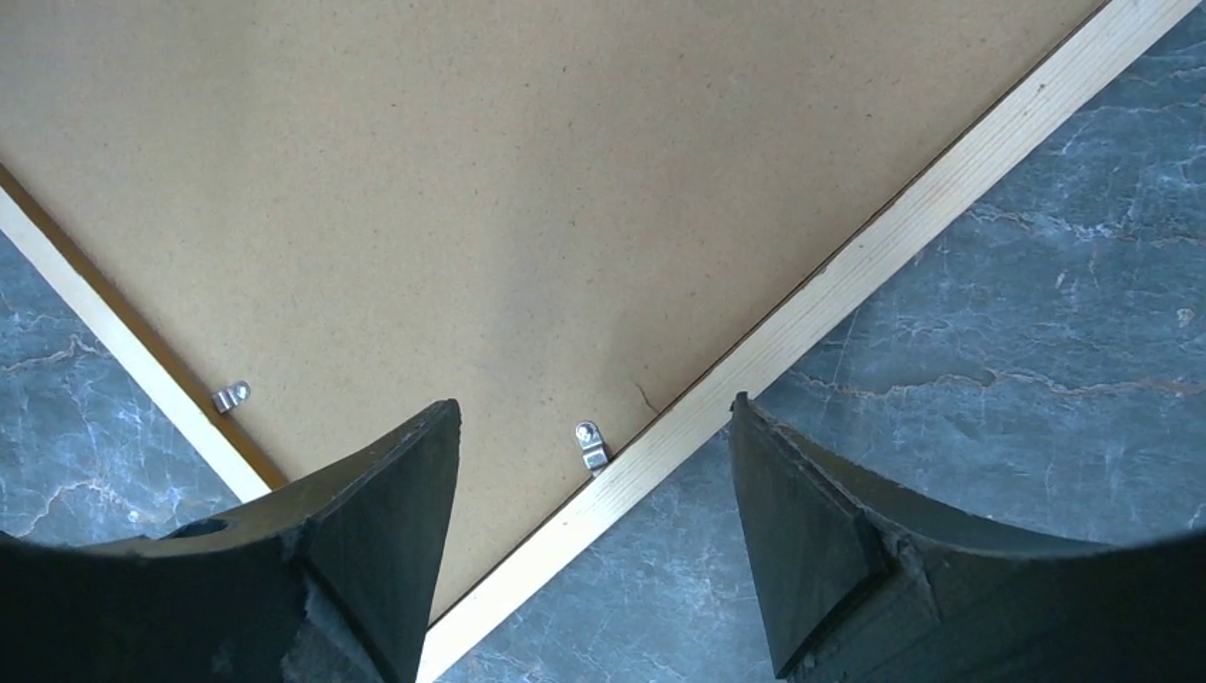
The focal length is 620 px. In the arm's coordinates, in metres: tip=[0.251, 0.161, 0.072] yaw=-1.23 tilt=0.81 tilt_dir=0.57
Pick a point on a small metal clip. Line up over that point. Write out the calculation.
Small metal clip: at (596, 458)
Where the gripper would land: (635, 376)
Offset right in the image ~ -0.013 m
Offset up in the image ~ -0.028 m
Image right, in the arm's axes = (cos(yaw), sin(yaw)) = (cos(-1.23), sin(-1.23)) = (0.334, -0.942)
Image up, in the arm's axes = (-sin(yaw), cos(yaw)) = (0.942, 0.334)
Move = offset right * image right + offset up * image up = -0.013 * (0.334, -0.942) + (-0.028) * (0.942, 0.334) = (-0.031, 0.003) m
New position = tip + move = (0.251, 0.161) + (-0.031, 0.003) = (0.220, 0.164) m
Length of the move = sqrt((-0.031)**2 + 0.003**2) = 0.031 m
Already lined up (within 0.02 m)? 0.031 >= 0.02, so no
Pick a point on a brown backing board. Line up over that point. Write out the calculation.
Brown backing board: at (484, 202)
Where the gripper would land: (635, 376)
Offset right in the image ~ -0.053 m
Offset up in the image ~ 0.058 m
Image right, in the arm's axes = (cos(yaw), sin(yaw)) = (cos(-1.23), sin(-1.23)) = (0.334, -0.942)
Image up, in the arm's axes = (-sin(yaw), cos(yaw)) = (0.942, 0.334)
Move = offset right * image right + offset up * image up = -0.053 * (0.334, -0.942) + 0.058 * (0.942, 0.334) = (0.037, 0.069) m
New position = tip + move = (0.251, 0.161) + (0.037, 0.069) = (0.288, 0.230) m
Length of the move = sqrt(0.037**2 + 0.069**2) = 0.078 m
Already lined up (within 0.02 m)? 0.078 >= 0.02, so no
